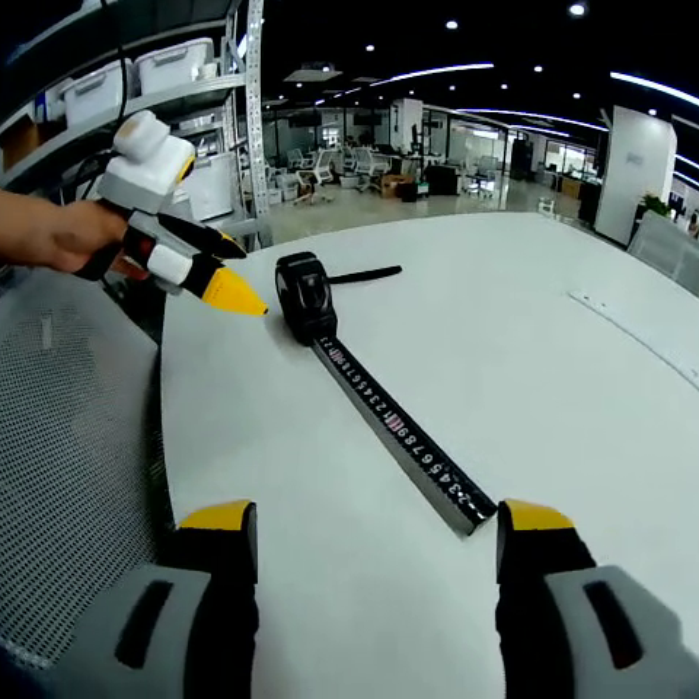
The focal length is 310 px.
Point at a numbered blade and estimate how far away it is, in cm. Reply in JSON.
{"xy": [453, 494], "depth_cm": 18.7}
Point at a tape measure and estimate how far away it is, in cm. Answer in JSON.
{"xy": [305, 291], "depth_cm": 29.7}
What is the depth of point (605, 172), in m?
3.329
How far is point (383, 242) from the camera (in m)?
0.580
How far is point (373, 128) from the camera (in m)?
4.933
